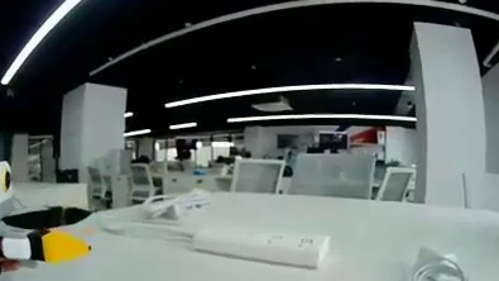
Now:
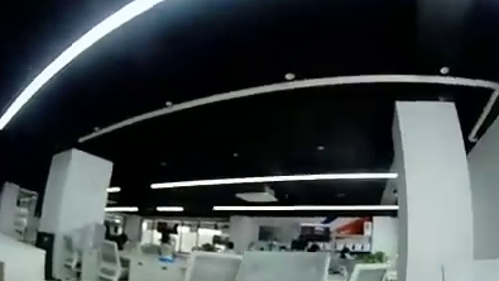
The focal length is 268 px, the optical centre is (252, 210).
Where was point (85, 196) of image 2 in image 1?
[103, 126]
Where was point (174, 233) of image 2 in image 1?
[193, 148]
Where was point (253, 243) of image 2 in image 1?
[269, 152]
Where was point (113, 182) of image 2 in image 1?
[128, 108]
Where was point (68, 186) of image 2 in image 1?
[85, 120]
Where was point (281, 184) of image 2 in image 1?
[297, 93]
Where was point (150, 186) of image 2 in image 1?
[165, 106]
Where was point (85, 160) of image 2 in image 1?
[99, 91]
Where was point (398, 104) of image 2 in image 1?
[416, 25]
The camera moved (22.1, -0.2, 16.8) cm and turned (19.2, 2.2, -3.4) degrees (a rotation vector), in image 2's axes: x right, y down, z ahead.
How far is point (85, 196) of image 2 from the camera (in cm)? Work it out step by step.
In image 1: (103, 126)
Lens distortion: too large to triangulate
Depth ≈ 417.6 cm
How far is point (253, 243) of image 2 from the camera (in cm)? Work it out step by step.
In image 1: (269, 152)
Lens distortion: small
Corrected for the turn = (269, 152) rotated by (-19.2, -2.2, 3.4) degrees = (259, 244)
Parallax in x = 259 − 253 = 6 px, too small to triangulate
Depth ≈ 474.0 cm
